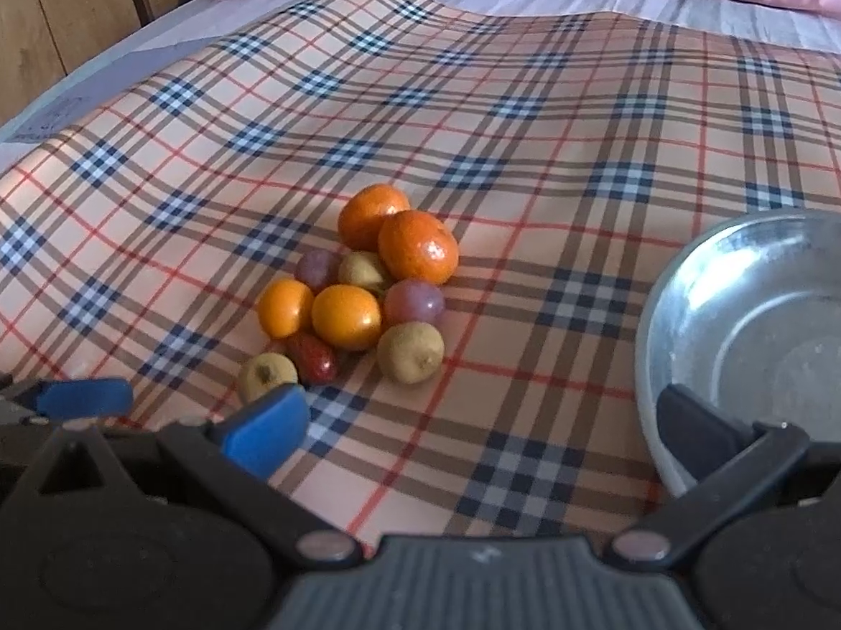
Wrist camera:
The width of the big orange mandarin at pixel (414, 244) is four centimetres.
Along the camera's viewing axis, the big orange mandarin at pixel (414, 244) is twenty-seven centimetres out.
